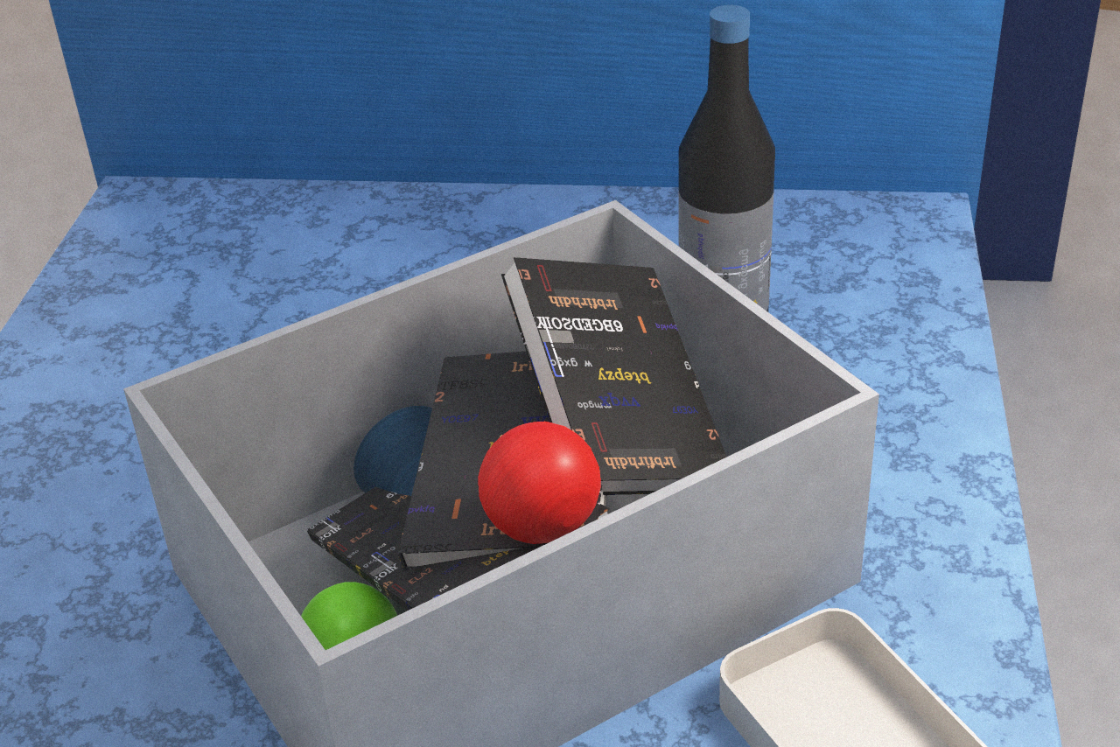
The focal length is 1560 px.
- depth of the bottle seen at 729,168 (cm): 120
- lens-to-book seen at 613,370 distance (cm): 107
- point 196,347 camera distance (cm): 137
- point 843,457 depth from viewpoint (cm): 102
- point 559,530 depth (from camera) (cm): 96
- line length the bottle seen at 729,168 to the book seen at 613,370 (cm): 22
